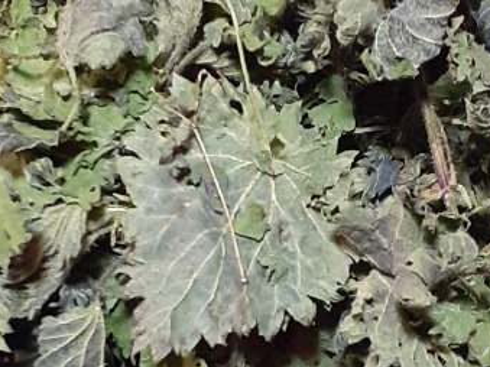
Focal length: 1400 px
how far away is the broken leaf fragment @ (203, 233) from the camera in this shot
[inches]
approximately 6.8 inches
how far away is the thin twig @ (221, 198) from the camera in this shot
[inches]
approximately 6.9 inches
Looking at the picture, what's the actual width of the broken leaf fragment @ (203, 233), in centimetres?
approximately 2.8 centimetres
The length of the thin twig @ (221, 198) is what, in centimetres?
approximately 2.3 centimetres
